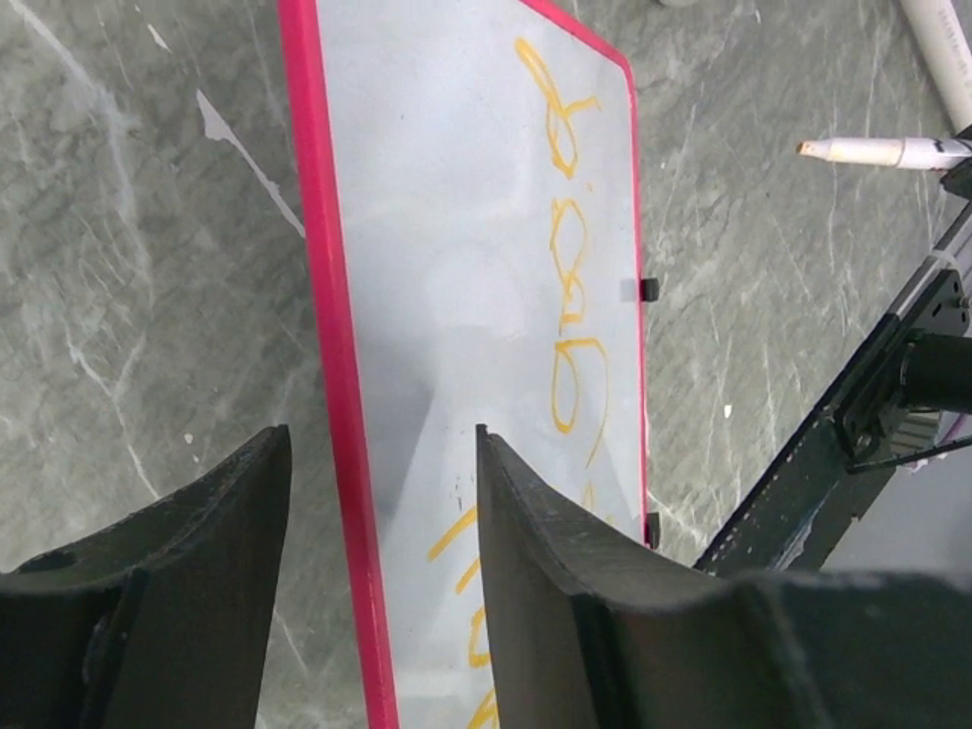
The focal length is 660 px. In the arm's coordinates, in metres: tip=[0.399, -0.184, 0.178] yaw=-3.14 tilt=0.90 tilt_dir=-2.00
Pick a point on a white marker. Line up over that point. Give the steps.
White marker: pixel (912, 152)
Going straight down, the gripper lands at: (382, 444)
Gap right in the picture ≈ 0.181 m
Gap up in the picture ≈ 0.084 m
Picture right, in the arm's axes = (cos(yaw), sin(yaw)) = (cos(-3.14), sin(-3.14)) = (-1.000, -0.002)
Picture up, in the arm's axes = (-sin(yaw), cos(yaw)) = (0.002, -1.000)
Move = gap right × picture right + gap up × picture up = 0.181 × (-1.000, -0.002) + 0.084 × (0.002, -1.000) = (-0.181, -0.084) m
Goal = tip + move = (0.399, -0.184) + (-0.181, -0.084) = (0.218, -0.268) m
Length of the move = √((-0.181)² + (-0.084)²) = 0.200 m
Lined up before the move (within 0.02 m)? 0.200 ≥ 0.02, so no
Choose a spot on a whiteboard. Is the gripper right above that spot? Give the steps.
Whiteboard: pixel (463, 102)
Going straight down, the gripper lands at: (382, 444)
Gap right in the picture ≈ 0.035 m
Gap up in the picture ≈ 0.087 m
Picture right, in the arm's axes = (cos(yaw), sin(yaw)) = (cos(-3.14), sin(-3.14)) = (-1.000, -0.002)
Picture up, in the arm's axes = (-sin(yaw), cos(yaw)) = (0.002, -1.000)
Move = gap right × picture right + gap up × picture up = 0.035 × (-1.000, -0.002) + 0.087 × (0.002, -1.000) = (-0.035, -0.087) m
Goal = tip + move = (0.399, -0.184) + (-0.035, -0.087) = (0.364, -0.271) m
Length of the move = √((-0.035)² + (-0.087)²) = 0.094 m
Lined up (within 0.02 m)? 0.094 ≥ 0.02, so no
